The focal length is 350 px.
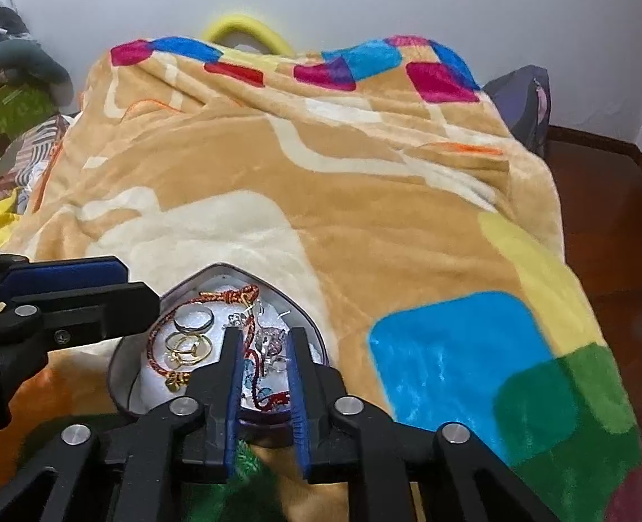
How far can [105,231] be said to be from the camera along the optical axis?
9.88 inches

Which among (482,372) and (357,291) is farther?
(357,291)

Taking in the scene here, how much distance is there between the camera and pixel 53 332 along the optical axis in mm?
77

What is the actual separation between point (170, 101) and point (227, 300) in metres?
0.439

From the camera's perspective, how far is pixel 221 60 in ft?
1.852

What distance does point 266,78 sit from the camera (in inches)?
22.09

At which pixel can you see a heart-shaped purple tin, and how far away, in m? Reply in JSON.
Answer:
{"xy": [118, 378], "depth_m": 0.137}

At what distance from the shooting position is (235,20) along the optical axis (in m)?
1.048

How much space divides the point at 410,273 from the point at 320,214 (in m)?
0.079

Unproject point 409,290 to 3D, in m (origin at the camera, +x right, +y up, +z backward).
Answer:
(0.052, -0.017, -0.199)

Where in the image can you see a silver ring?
(197, 318)

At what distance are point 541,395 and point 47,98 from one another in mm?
2001

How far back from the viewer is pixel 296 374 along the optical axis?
94mm

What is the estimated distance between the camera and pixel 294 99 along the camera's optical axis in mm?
503

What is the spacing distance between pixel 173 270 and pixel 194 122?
0.168 m

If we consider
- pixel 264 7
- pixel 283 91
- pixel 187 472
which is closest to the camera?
pixel 187 472

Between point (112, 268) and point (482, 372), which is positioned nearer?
point (112, 268)

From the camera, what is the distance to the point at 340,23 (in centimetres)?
108.2

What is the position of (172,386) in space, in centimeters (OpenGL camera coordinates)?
(-6.6, -5.9, -14.3)
